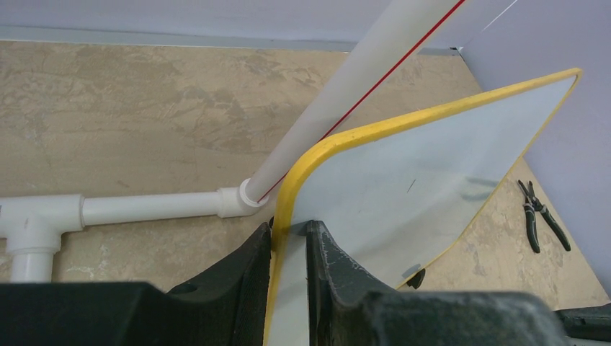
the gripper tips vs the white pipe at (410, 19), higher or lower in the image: lower
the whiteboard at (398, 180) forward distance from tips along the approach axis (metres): 0.039
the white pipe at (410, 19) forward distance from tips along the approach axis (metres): 0.058
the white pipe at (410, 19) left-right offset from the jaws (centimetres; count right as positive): 5.1
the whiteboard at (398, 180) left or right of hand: right
